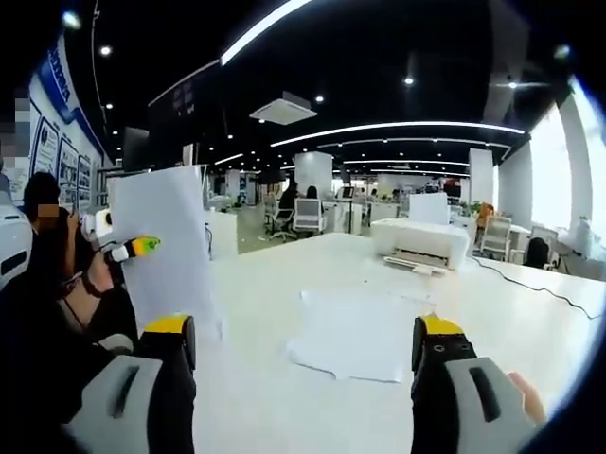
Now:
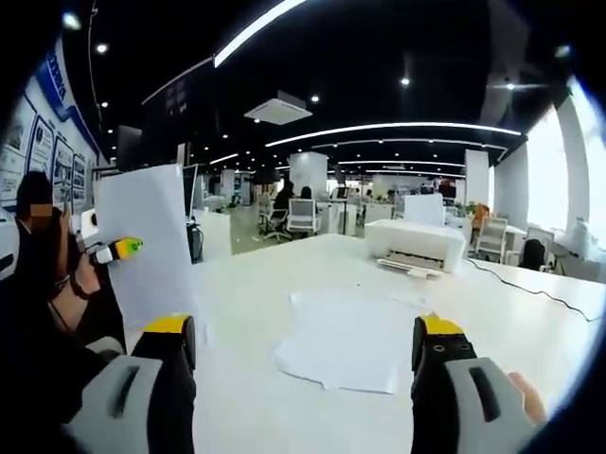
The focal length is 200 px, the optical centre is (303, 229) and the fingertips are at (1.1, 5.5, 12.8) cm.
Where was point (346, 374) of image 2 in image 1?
[355, 365]
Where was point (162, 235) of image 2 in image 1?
[179, 234]
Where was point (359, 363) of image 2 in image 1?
[367, 354]
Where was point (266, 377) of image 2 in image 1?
[279, 369]
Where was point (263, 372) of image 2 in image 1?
[276, 364]
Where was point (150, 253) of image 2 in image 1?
[166, 251]
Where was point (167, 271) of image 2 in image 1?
[183, 269]
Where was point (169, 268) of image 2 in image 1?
[186, 265]
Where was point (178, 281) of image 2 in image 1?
[195, 278]
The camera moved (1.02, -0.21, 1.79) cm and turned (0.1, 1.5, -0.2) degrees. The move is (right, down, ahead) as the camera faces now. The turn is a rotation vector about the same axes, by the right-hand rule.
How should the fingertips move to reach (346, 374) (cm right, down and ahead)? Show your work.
In image 1: (355, 365)
Lens distortion: too large to triangulate
Depth by eye ≈ 24.2 cm
Right of the camera ≈ 6.5 cm
Down from the camera ≈ 22.1 cm
Offset = (right, down, depth) - fingertips = (6.5, 22.1, 24.2) - (1.1, 5.5, 12.8) = (5.4, 16.6, 11.4) cm
If I closed now, would that point be between the fingertips? no
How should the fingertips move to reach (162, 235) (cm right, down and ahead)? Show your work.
In image 1: (179, 234)
Lens distortion: too large to triangulate
Depth by eye ≈ 22.2 cm
Right of the camera ≈ -19.1 cm
Down from the camera ≈ 0.9 cm
Offset = (right, down, depth) - fingertips = (-19.1, 0.9, 22.2) - (1.1, 5.5, 12.8) = (-20.2, -4.6, 9.4) cm
If I closed now, would that point be between the fingertips? no
